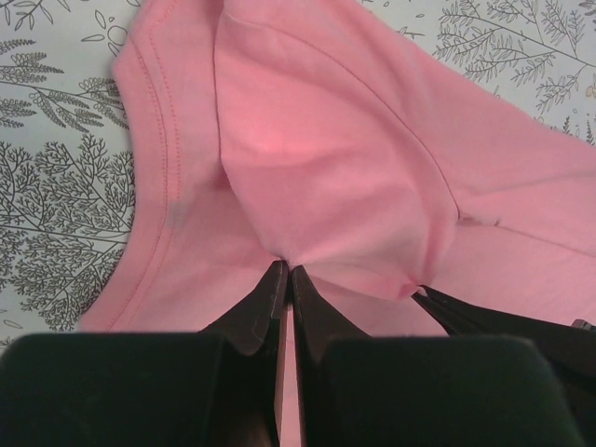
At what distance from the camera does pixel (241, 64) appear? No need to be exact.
182 millimetres
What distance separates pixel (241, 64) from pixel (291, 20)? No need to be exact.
32 millimetres
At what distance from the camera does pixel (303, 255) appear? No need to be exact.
181 millimetres
